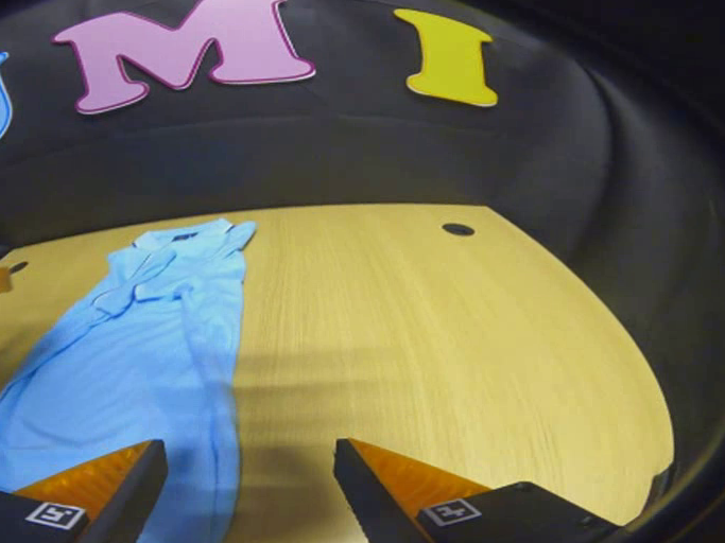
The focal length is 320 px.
Is pixel column 256, row 196 less than 50 inches out from the lens? Yes or no? yes
How far does pixel column 368, row 286 lie from the point of view of this shot? (Unit: inches) 15.9
Range to pixel column 169, row 278? (Unit: inches) 15.4
From where the camera stands, is pixel column 350, row 403 or pixel column 58, row 308 closer? pixel column 350, row 403
